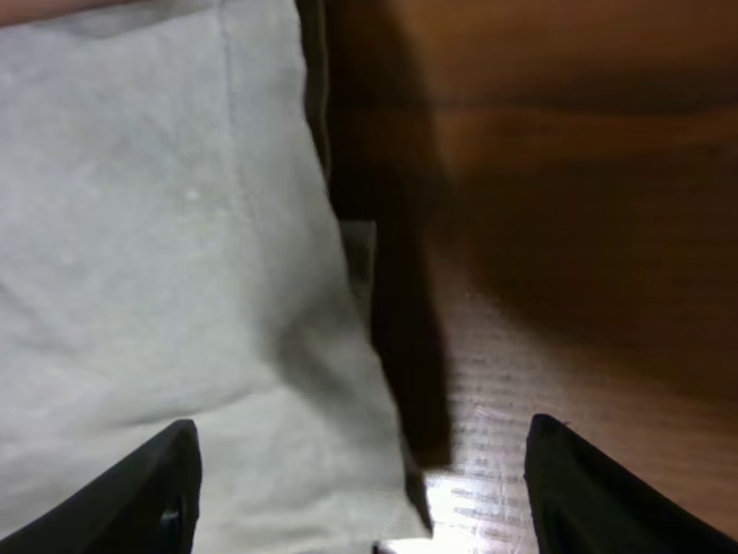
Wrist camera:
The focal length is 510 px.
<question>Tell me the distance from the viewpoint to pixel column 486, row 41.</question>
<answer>12.3 centimetres</answer>
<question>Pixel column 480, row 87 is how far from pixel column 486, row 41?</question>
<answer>1.1 centimetres</answer>
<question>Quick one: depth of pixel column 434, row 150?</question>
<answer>13.0 centimetres</answer>
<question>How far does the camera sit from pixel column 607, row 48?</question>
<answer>11.6 centimetres</answer>
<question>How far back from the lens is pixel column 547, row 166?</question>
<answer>12.2 centimetres</answer>
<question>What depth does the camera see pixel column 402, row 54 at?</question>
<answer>13.0 centimetres</answer>
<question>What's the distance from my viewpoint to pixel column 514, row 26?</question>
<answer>12.1 centimetres</answer>
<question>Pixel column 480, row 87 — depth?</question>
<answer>12.5 centimetres</answer>
